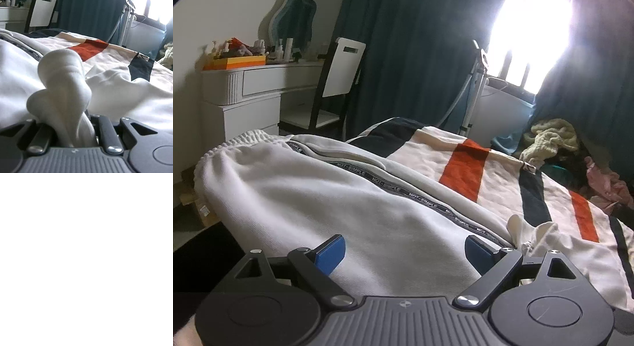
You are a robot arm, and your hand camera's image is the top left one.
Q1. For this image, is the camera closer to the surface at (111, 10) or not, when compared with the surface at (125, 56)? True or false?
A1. false

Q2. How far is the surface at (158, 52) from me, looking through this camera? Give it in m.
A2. 1.29 m

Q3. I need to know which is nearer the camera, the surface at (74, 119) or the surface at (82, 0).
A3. the surface at (74, 119)

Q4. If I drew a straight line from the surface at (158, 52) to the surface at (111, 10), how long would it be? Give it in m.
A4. 0.73 m

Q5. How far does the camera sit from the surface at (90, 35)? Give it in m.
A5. 1.61 m

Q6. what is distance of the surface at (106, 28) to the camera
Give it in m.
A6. 1.50 m

